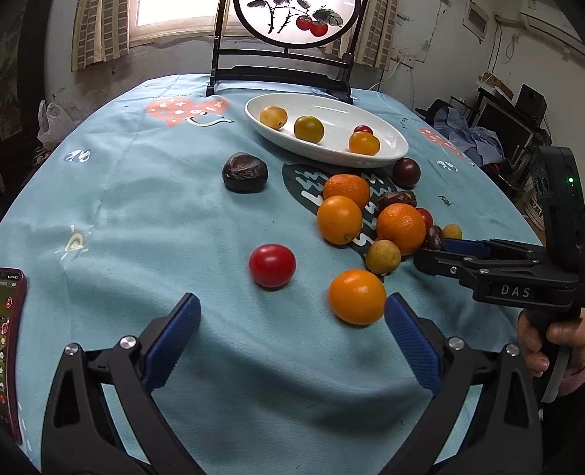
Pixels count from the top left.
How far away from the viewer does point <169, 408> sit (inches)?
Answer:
3.5 inches
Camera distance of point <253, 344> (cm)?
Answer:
11.3 centimeters
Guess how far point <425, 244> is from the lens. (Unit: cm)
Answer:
17.7 centimeters
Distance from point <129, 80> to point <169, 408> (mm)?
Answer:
1361 millimeters
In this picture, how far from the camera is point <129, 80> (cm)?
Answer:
75.7 centimeters
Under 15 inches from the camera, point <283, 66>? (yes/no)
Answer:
no
